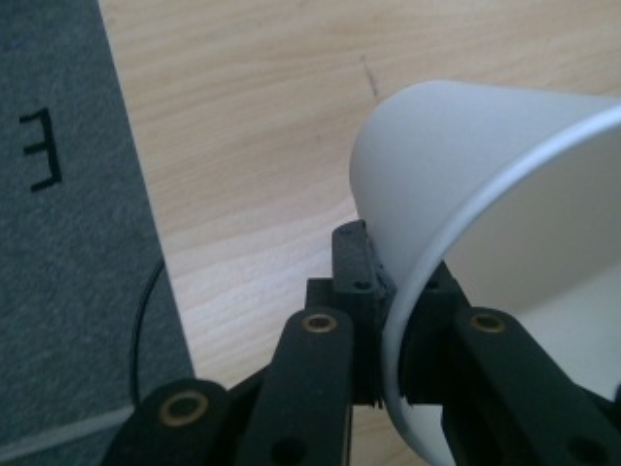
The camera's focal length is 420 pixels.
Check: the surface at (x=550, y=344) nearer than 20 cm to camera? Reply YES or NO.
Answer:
YES.
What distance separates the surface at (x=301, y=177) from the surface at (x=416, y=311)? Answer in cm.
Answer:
17.6 cm.
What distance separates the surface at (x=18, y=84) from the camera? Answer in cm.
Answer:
106.8 cm.
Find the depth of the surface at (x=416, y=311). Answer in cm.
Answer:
7.8 cm.
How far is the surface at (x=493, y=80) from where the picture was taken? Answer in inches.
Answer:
9.9 in.
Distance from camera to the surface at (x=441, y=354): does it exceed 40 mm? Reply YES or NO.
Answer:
YES.
